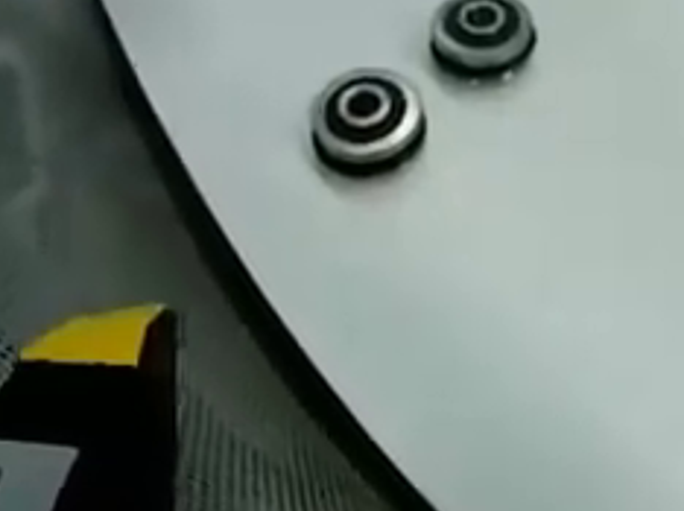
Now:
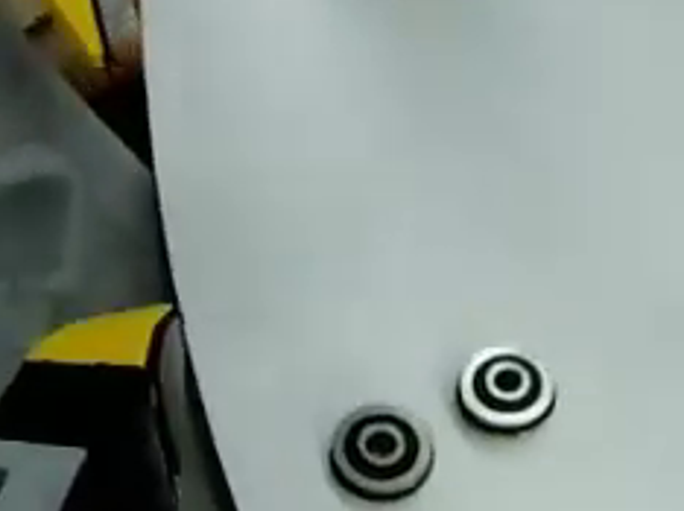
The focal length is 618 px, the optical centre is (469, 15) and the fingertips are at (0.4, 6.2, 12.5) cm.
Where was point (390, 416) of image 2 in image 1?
[367, 77]
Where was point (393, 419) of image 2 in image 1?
[371, 79]
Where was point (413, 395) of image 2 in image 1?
[388, 61]
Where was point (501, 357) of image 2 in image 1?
out of view
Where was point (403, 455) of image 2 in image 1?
[389, 112]
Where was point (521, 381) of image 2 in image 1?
[496, 15]
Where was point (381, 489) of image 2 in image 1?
[370, 155]
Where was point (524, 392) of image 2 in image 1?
[501, 25]
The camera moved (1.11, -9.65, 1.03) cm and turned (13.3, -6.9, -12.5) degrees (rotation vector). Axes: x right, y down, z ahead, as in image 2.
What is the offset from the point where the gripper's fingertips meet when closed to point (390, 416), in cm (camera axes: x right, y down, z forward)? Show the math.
Match in image 1: (367, 77)
Lens distortion: too large to triangulate
Depth ~ 21.9 cm
Right of the camera ~ -3.3 cm
Down from the camera ~ 16.9 cm
From the fingertips = (right, down, depth) - fingertips = (-3.3, 16.9, 21.9) - (0.4, 6.2, 12.5) = (-3.7, 10.7, 9.4) cm
Between the fingers? no
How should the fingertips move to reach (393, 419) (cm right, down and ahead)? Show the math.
Match in image 1: (371, 79)
Lens distortion: too large to triangulate
Depth ~ 21.9 cm
Right of the camera ~ -3.2 cm
Down from the camera ~ 17.0 cm
From the fingertips = (right, down, depth) - fingertips = (-3.2, 17.0, 21.9) - (0.4, 6.2, 12.5) = (-3.6, 10.8, 9.4) cm
Between the fingers? no
